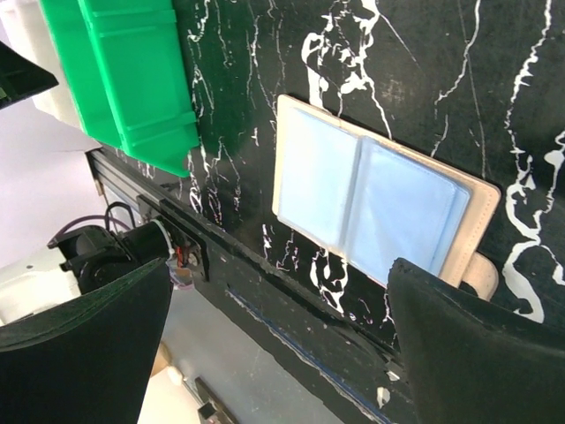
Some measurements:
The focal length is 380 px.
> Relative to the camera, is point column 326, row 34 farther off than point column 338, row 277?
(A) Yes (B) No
B
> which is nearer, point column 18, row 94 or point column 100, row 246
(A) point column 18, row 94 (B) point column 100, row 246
A
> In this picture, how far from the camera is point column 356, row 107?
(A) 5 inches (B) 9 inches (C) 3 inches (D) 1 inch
B
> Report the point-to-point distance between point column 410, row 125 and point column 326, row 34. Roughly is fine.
3 inches
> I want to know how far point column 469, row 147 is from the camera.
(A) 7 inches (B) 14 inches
A
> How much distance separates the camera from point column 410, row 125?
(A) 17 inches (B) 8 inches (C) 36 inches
B
